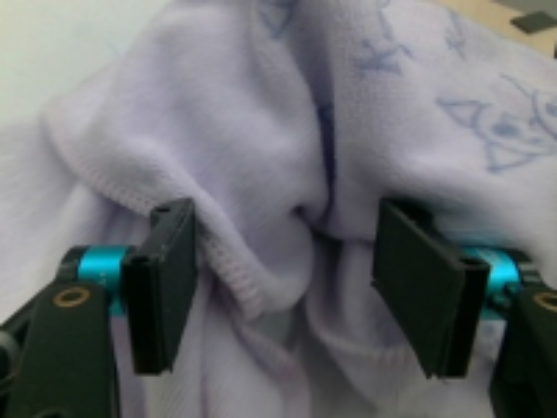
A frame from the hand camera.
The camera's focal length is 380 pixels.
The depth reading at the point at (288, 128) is 5 inches.
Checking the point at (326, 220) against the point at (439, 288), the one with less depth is the point at (439, 288).
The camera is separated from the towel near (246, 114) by 5 inches.
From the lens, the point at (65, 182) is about 6 inches away.
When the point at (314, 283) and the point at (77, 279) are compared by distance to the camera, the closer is the point at (77, 279).
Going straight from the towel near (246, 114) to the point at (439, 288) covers 3 inches.
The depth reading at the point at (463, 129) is 4 inches.
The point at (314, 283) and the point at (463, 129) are 3 inches apart.
